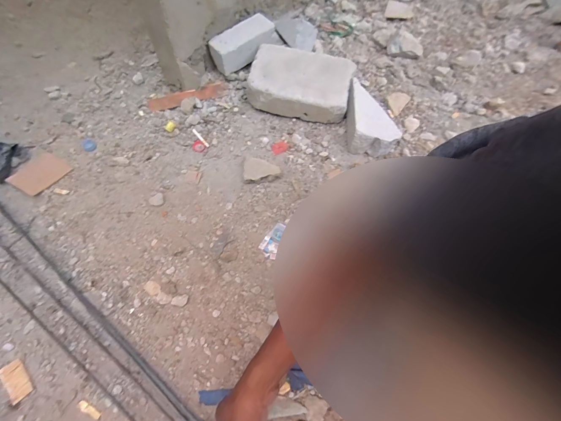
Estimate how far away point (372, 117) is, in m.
0.708
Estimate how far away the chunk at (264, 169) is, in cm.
68.8
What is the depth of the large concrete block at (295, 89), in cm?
78.5
